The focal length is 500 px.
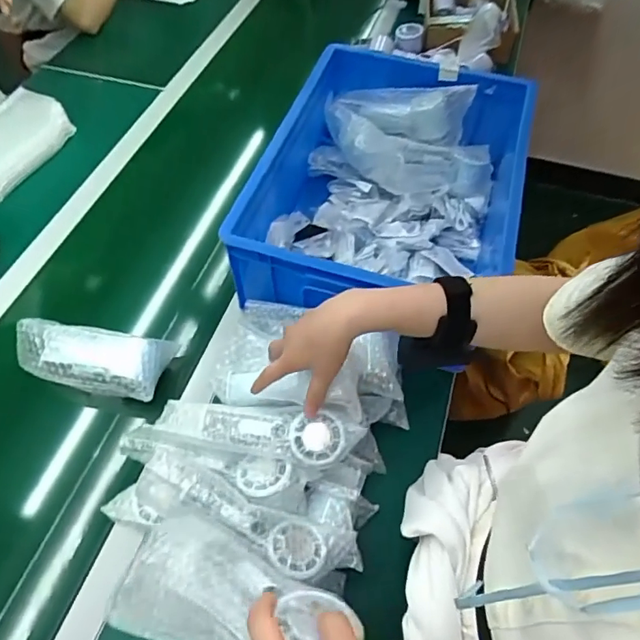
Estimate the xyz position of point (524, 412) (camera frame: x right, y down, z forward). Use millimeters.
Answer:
(565, 256, 1380)

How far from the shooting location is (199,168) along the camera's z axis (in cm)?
167.6

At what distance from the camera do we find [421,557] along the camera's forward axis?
0.41 meters

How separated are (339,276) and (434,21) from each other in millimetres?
837

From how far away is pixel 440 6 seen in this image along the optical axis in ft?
3.70

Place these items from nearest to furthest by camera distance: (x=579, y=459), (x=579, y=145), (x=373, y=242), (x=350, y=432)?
(x=579, y=459)
(x=350, y=432)
(x=373, y=242)
(x=579, y=145)

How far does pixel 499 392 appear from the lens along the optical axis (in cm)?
124.5

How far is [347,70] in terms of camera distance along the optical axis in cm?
80.9

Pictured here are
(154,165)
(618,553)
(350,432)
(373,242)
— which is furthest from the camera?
(154,165)

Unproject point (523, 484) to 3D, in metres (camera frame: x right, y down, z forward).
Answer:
(0.121, 0.098, 0.298)

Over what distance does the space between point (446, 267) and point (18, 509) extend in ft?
3.10

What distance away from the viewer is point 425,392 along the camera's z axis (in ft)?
2.21

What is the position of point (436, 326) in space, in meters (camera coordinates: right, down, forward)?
(0.104, 0.006, 0.449)

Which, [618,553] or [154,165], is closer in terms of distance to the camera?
[618,553]

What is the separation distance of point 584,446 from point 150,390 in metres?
0.50

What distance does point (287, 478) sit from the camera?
49.7 cm

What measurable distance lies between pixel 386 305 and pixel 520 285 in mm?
120

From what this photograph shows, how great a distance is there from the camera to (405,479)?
0.60 metres

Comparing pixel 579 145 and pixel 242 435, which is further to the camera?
pixel 579 145

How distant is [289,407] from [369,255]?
309 mm

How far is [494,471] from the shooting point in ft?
1.44

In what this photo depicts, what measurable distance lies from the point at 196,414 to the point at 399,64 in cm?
64.9

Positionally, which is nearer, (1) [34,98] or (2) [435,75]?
(2) [435,75]
